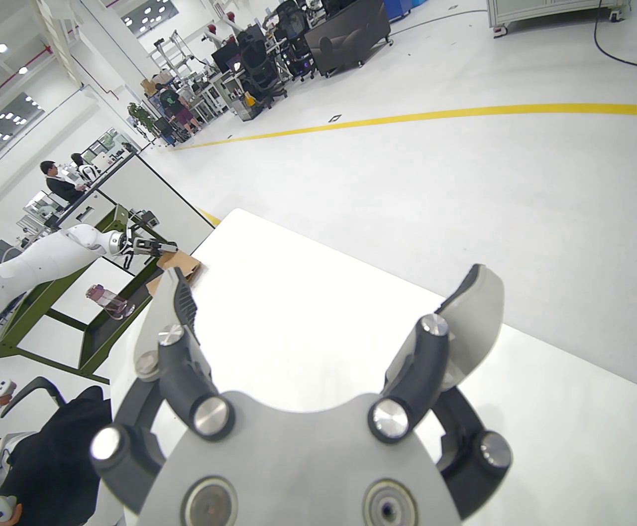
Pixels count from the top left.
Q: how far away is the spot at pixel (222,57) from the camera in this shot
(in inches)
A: ~106.5 inches
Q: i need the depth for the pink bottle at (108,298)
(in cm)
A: ~100.4 centimetres
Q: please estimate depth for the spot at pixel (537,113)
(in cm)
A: ~123.3 centimetres
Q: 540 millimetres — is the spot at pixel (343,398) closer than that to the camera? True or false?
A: True
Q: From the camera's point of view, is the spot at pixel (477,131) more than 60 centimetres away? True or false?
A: True
